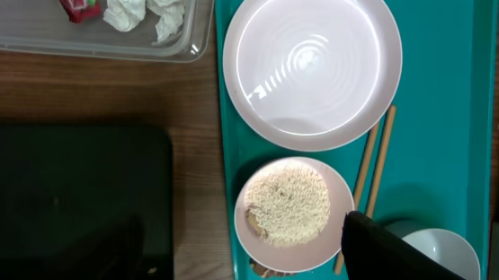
1. Sorting the red wrapper and the rice by pixel x in ascending order, which comes first, the rice or the red wrapper?
The red wrapper.
2. Would lifting the red wrapper straight up in the picture leave it on the right side of the image?
No.
3. In a coordinate system for this image where y increases upward, would the rice get a lower y value than the red wrapper?
Yes.
